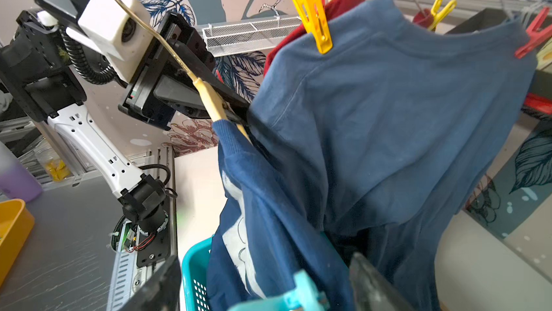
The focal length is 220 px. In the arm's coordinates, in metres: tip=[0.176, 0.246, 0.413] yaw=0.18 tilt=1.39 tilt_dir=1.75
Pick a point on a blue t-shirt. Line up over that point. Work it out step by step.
Blue t-shirt: pixel (390, 99)
Where the gripper would land: below the picture
Offset right in the picture ≈ 0.148 m
Offset up in the picture ≈ 0.192 m
Picture right, in the arm's axes = (cos(yaw), sin(yaw)) = (cos(0.18), sin(0.18)) = (0.984, 0.179)
Picture up, in the arm's axes = (-sin(yaw), cos(yaw)) = (-0.179, 0.984)
Move = offset right × picture right + offset up × picture up = 0.148 × (0.984, 0.179) + 0.192 × (-0.179, 0.984) = (0.111, 0.215) m
Goal = tip + move = (0.176, 0.246) + (0.111, 0.215) = (0.287, 0.461) m
Distance to move = √(0.111² + 0.215²) = 0.242 m
Lined up before the move (within 0.02 m)? 0.242 ≥ 0.02, so no
